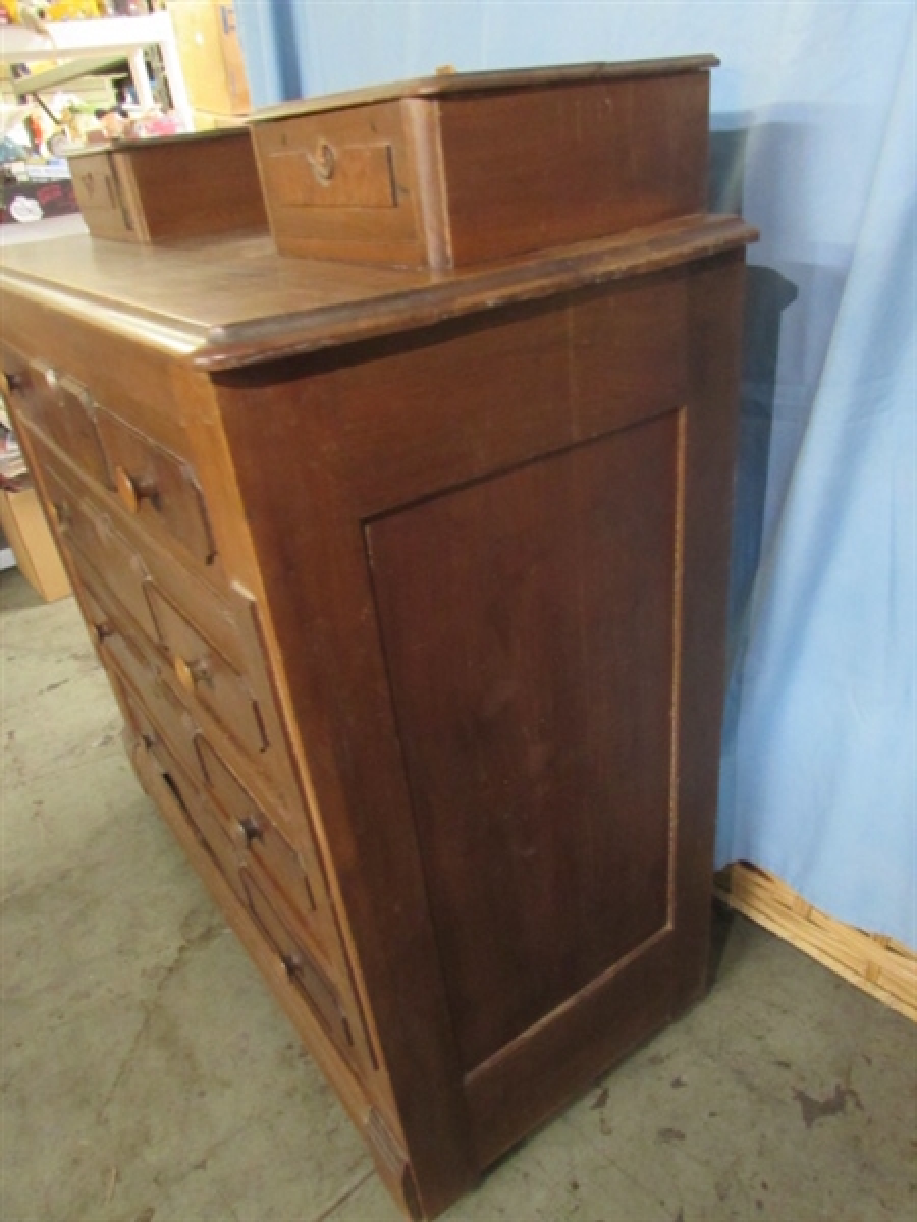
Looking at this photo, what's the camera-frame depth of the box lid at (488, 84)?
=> 90.4 centimeters
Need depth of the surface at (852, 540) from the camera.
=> 125.4 centimeters
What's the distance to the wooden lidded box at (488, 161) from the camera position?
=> 93.1 centimeters
